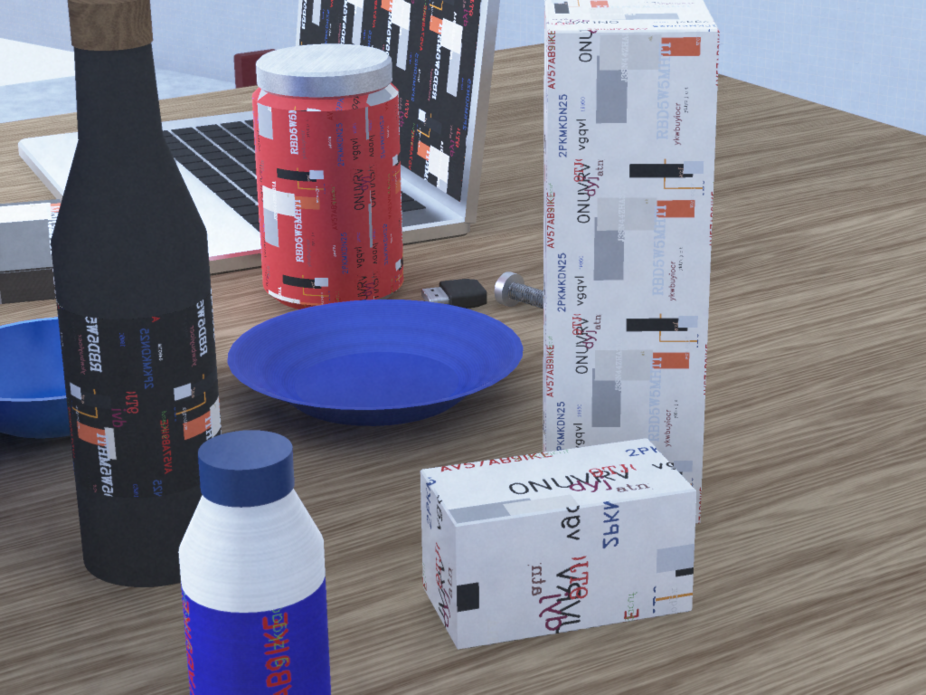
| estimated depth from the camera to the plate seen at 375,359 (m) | 0.93 |
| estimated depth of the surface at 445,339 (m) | 0.94 |
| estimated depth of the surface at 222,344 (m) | 0.97 |
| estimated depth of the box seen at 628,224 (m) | 0.72 |
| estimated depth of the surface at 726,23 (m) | 4.29 |
